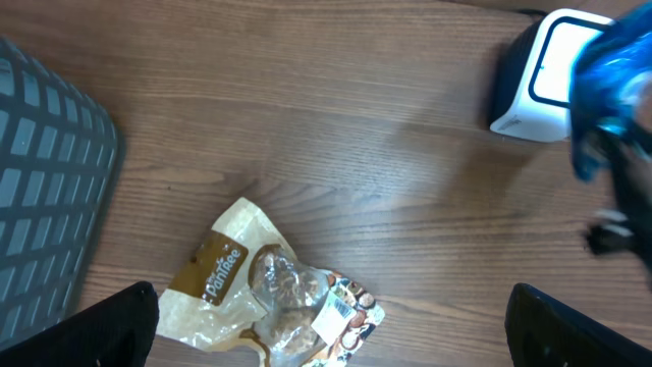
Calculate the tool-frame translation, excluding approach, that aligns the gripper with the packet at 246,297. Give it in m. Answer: Left: 0.088m and down: 0.191m.
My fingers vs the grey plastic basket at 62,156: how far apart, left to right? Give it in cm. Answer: Left: 22.1cm.
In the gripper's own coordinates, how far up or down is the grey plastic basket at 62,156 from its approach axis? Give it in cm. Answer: Down: 2.6cm.
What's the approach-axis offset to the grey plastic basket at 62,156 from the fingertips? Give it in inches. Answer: 7.2in.
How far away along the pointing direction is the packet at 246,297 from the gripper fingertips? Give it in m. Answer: 0.194m.
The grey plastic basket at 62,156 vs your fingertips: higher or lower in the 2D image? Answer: Higher.
